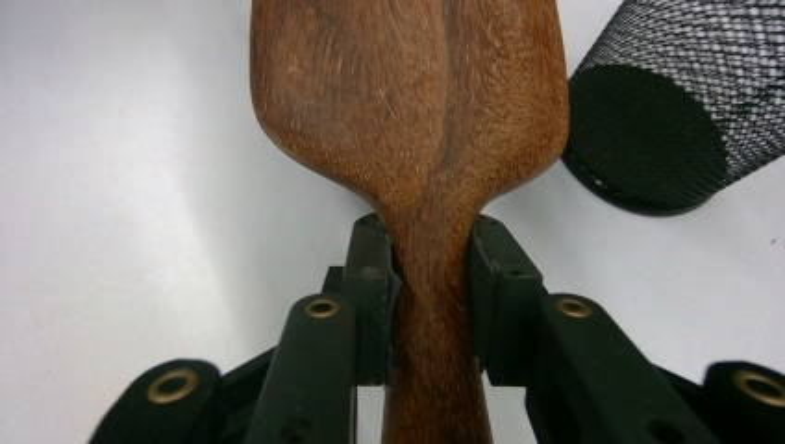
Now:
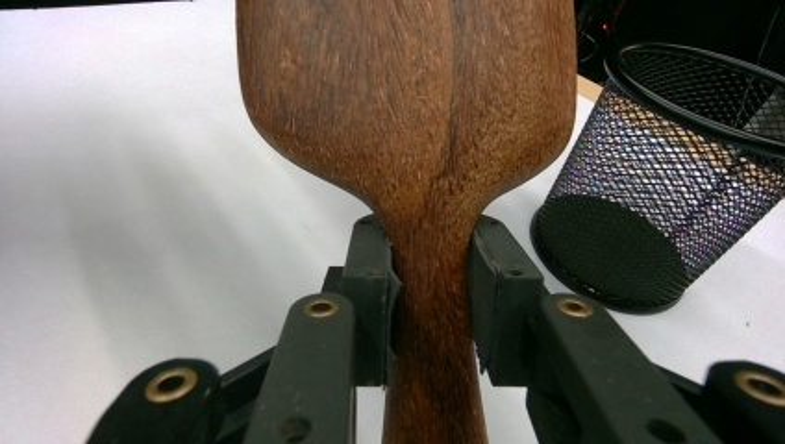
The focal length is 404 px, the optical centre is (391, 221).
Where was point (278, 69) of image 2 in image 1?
moved
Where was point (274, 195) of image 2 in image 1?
hidden
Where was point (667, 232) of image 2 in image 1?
[714, 118]
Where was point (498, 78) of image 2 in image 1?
moved
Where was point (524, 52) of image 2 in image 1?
moved
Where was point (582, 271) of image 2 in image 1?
[598, 155]
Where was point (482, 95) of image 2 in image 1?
moved
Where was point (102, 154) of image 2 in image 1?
out of view
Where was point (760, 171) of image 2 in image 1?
out of view
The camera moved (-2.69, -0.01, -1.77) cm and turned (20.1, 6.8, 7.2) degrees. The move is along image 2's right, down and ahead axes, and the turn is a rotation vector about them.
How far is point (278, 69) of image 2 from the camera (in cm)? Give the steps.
In image 1: it moved, so can't triangulate
Depth by eye ≈ 7.6 cm
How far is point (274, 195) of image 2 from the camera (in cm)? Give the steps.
In image 1: hidden, so can't triangulate
Depth by eye ≈ 22.0 cm
